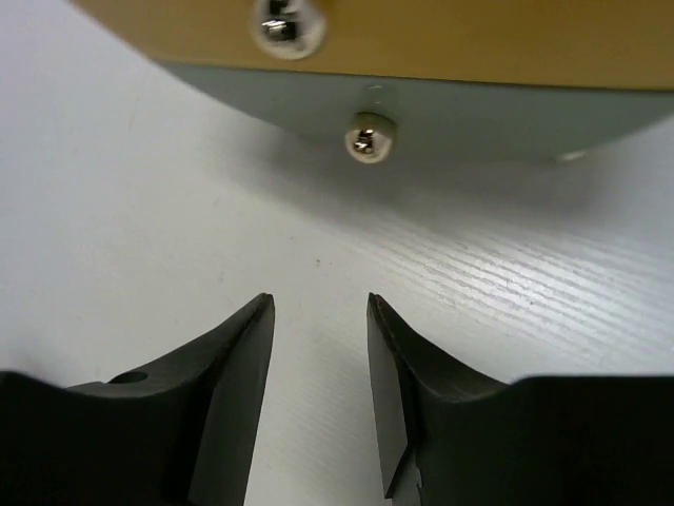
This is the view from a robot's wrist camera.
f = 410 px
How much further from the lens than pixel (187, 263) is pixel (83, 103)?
Depth difference is 82 mm.
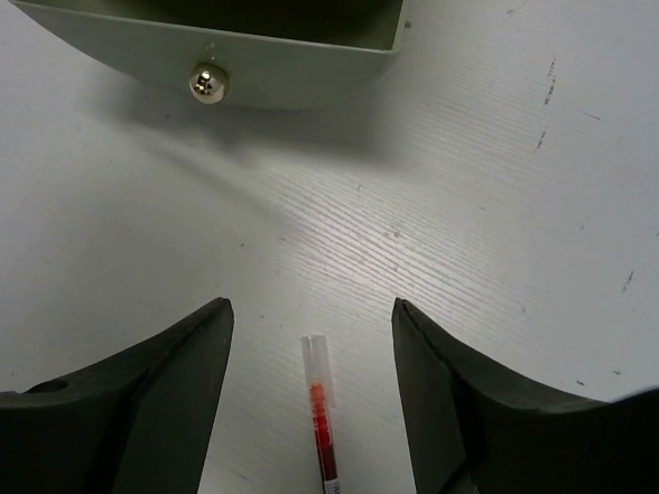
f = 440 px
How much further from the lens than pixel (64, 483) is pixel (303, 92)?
Depth difference is 201 mm.
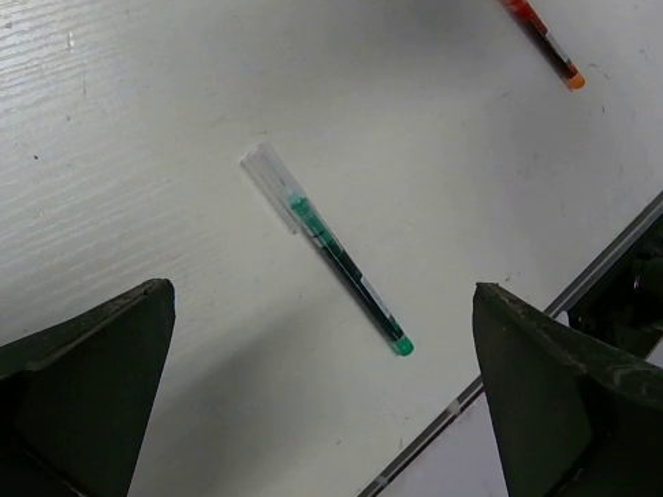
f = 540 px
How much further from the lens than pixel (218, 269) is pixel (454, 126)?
Depth difference is 81 mm.
